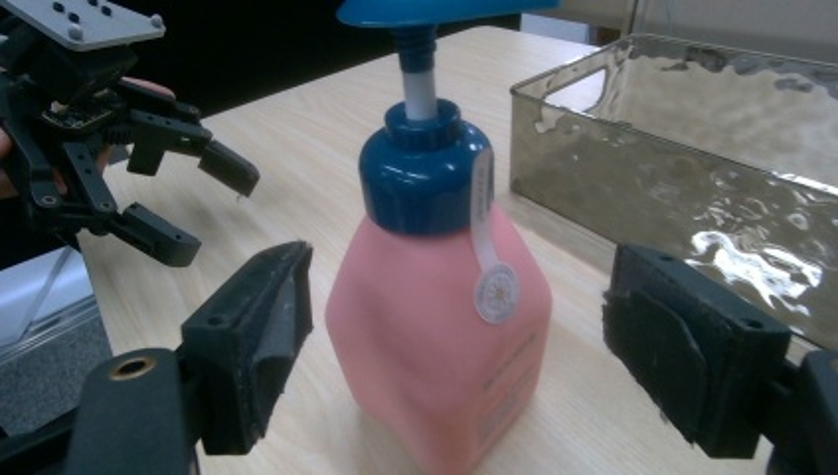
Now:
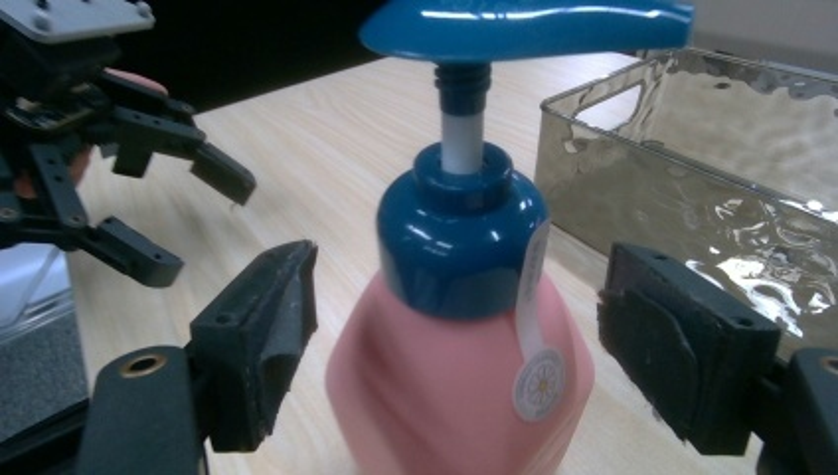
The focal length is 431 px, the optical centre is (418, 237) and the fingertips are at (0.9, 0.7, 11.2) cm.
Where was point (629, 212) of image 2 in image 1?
[600, 186]
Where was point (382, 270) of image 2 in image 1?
[367, 207]
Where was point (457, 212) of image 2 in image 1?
[421, 149]
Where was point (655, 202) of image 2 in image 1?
[624, 176]
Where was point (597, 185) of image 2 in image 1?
[569, 161]
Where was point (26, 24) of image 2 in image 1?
[62, 35]
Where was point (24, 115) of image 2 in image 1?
[57, 117]
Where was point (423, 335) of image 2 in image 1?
[401, 253]
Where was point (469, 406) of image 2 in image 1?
[439, 310]
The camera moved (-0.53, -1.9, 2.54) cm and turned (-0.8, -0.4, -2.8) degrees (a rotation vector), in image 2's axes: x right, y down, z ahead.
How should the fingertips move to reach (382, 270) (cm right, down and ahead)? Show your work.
Match in image 1: (367, 207)
Lens distortion: small
Corrected for the turn = (367, 207) rotated by (0.8, 0.4, 2.8) degrees = (372, 199)
Shift in y = 199 - 270 = -71 px
Pixels from centre = 199 - 237 = -38 px
Depth = (focal length * move down - pixels from centre * move ahead) / shift = (431 * (-1.9) - (-38) * 2.54) / (-71) = (-818.9 - (-96.52)) / (-71) = -722.38 / (-71) = 10.2 cm
Right of the camera = (x - centre x) * depth / focal length = (382 - 418) * 10.2 / 431 = -0.9 cm
Down from the camera = (y - centre y) * depth / focal length = (270 - 237) * 10.2 / 431 = 0.8 cm
From the fingertips = (right, down, depth) - fingertips = (-0.9, 0.8, 10.2) - (0.9, 0.7, 11.2) = (-1.8, 0.1, -1.0) cm
Between the fingers? yes
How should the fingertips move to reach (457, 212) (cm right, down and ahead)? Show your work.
Match in image 1: (421, 149)
Lens distortion: small
Corrected for the turn = (421, 149) rotated by (0.8, 0.4, 2.8) degrees = (428, 143)
Shift in y = 143 - 212 = -69 px
Pixels from centre = 143 - 237 = -94 px
Depth = (focal length * move down - pixels from centre * move ahead) / shift = (431 * (-1.9) - (-94) * 2.54) / (-69) = (-818.9 - (-238.76)) / (-69) = -580.14 / (-69) = 8.4 cm
Right of the camera = (x - centre x) * depth / focal length = (457 - 418) * 8.4 / 431 = 0.8 cm
Down from the camera = (y - centre y) * depth / focal length = (212 - 237) * 8.4 / 431 = -0.5 cm
From the fingertips = (right, down, depth) - fingertips = (0.8, -0.5, 8.4) - (0.9, 0.7, 11.2) = (-0.1, -1.2, -2.8) cm
Between the fingers? no
